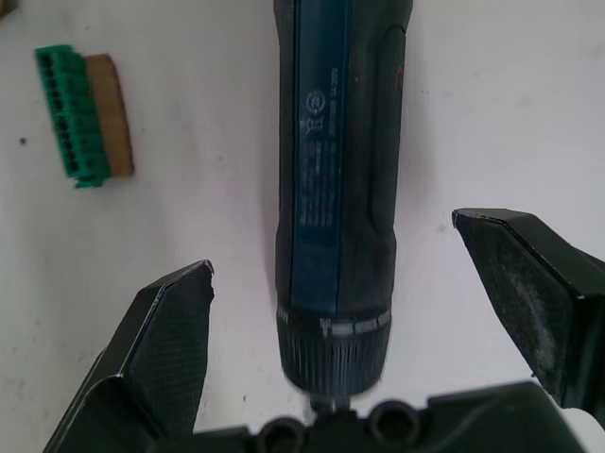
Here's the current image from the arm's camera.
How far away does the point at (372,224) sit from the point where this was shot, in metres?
around 0.105 metres
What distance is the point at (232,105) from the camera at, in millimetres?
around 133 millimetres
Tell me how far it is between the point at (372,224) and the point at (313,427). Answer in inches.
around 2.3 inches
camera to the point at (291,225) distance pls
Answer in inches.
around 4.4 inches
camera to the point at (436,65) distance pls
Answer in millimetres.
around 125 millimetres
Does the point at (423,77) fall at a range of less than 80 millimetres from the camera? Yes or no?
no
